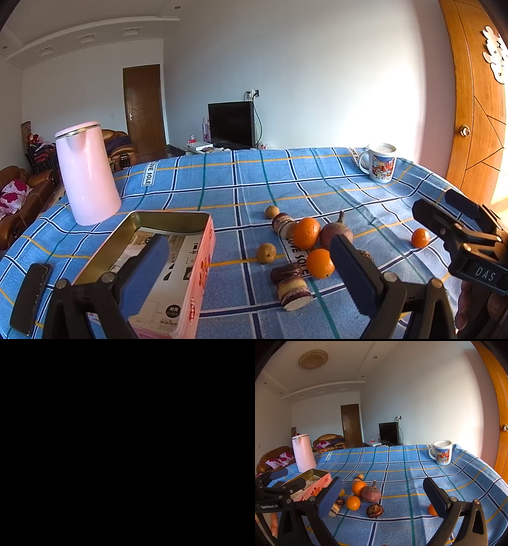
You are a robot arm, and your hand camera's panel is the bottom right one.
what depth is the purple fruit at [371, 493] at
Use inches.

8.5

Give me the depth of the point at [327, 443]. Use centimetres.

321.3

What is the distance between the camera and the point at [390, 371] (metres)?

1.648

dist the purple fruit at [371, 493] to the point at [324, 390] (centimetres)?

448.0

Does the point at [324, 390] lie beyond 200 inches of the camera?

No

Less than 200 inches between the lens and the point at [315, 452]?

Yes

